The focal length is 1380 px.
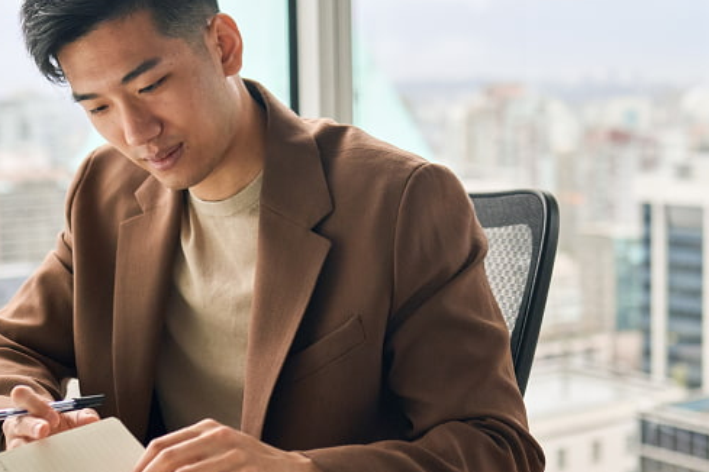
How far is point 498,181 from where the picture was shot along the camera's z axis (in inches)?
109

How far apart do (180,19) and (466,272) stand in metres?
0.42

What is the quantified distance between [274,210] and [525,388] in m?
0.35

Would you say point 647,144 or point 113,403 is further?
point 647,144

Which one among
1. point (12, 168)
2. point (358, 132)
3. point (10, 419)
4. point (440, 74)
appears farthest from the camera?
point (440, 74)

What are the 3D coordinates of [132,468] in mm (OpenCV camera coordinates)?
(-195, 205, 1213)

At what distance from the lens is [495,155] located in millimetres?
2776

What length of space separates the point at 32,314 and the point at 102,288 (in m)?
0.11

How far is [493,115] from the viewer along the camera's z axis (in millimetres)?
2778

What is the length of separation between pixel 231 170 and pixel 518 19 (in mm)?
1323

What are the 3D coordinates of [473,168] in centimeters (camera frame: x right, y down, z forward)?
(24, -13, 273)

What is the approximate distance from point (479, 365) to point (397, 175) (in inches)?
9.6

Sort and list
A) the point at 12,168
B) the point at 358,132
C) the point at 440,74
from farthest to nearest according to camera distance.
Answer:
the point at 440,74
the point at 12,168
the point at 358,132

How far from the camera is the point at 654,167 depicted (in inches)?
121

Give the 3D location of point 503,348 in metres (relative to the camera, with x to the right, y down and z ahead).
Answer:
(0.16, 0.12, 1.47)

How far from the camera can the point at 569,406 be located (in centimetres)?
296

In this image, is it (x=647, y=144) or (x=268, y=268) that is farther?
(x=647, y=144)

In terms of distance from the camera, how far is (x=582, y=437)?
3.00 m

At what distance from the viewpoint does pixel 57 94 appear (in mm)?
2283

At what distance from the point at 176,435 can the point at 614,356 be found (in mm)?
2013

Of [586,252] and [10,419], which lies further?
[586,252]

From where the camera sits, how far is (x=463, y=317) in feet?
4.81

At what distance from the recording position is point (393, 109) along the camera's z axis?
2.63m
